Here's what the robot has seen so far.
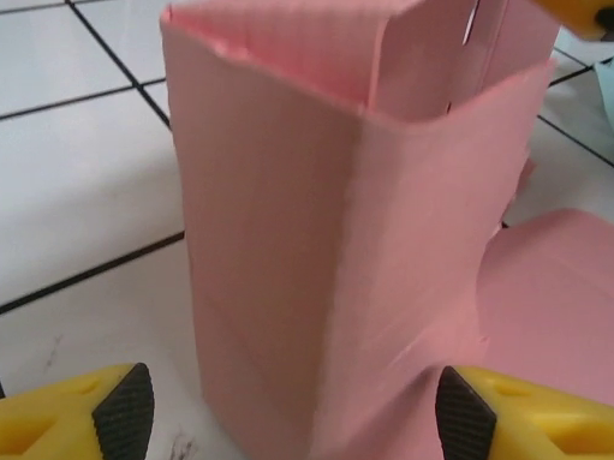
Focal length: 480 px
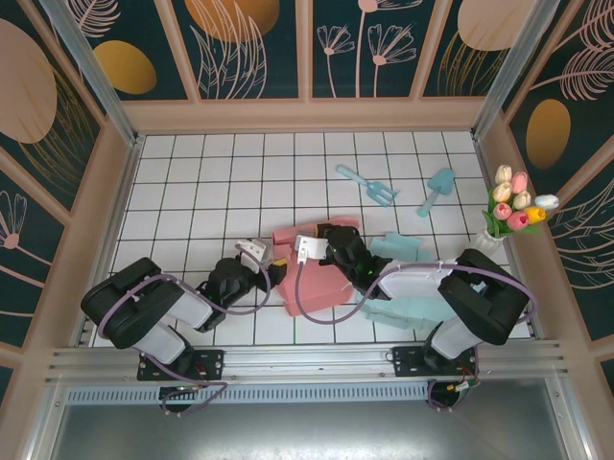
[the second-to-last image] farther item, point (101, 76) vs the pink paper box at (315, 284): point (101, 76)
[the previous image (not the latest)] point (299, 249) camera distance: 64 millimeters
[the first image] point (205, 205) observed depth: 82 millimeters
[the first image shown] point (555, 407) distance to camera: 73 millimeters
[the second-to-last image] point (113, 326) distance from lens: 153 millimeters
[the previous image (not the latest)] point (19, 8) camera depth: 270 millimeters
